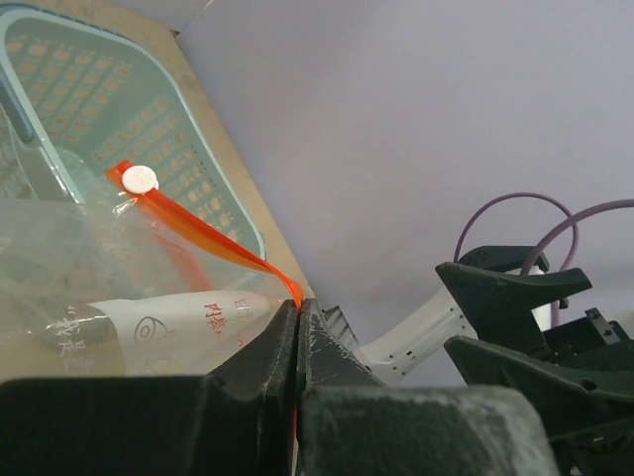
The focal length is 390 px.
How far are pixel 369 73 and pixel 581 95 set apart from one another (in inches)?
14.59

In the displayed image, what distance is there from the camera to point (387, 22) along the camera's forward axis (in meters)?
0.723

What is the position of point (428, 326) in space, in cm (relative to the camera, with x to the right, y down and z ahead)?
(15.1, 12.1, 54.5)

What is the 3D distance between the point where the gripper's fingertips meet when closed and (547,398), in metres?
0.179

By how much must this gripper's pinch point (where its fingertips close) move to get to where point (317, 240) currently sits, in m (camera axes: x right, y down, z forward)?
(-0.002, -0.027, 0.716)

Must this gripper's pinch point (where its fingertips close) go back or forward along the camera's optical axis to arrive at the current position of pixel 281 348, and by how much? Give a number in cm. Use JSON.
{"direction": "back", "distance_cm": 5.6}

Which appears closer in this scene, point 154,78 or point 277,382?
point 277,382

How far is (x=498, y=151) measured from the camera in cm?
69.6

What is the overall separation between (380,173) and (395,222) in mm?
106

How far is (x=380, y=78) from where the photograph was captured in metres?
0.747

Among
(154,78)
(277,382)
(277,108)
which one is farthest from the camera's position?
(277,108)

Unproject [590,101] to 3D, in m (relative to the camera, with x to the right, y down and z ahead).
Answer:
(0.443, -0.230, 0.627)

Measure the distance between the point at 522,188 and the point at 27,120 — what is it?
2.339 feet

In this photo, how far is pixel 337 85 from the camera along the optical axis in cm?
77.9

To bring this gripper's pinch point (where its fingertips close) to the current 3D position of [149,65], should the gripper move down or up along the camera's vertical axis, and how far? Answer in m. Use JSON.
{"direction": "up", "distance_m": 0.217}

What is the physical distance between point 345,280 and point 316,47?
49.2cm

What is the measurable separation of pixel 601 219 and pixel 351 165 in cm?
46.3

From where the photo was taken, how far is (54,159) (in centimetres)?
27.4

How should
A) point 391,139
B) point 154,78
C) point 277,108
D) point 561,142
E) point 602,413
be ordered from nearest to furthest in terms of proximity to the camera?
point 602,413 < point 154,78 < point 561,142 < point 391,139 < point 277,108

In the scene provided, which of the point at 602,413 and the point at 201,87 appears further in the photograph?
the point at 201,87

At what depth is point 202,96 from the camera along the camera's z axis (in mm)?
827

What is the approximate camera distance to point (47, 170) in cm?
27.1

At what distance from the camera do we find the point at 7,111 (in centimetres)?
27.0

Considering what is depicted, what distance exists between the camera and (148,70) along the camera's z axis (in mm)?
423

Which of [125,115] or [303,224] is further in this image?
[303,224]

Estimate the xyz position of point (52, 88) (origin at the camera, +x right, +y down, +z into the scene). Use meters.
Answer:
(-0.272, -0.154, 0.384)

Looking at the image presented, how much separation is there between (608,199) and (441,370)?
1.484 ft
